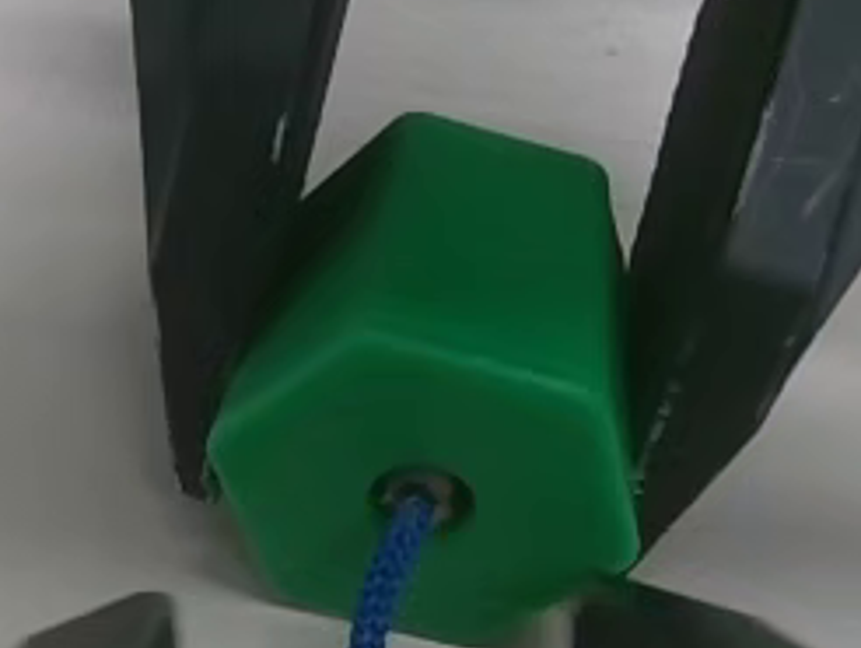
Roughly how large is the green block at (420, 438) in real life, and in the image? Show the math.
Actual size ≈ 3.9 cm
Opposite edges: (403, 117), (431, 635)
Size in the image = √((431 − 403)² + (635 − 117)²) = 519 px
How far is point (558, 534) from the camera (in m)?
0.096
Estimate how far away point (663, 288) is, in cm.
9.9
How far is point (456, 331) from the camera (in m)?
0.089
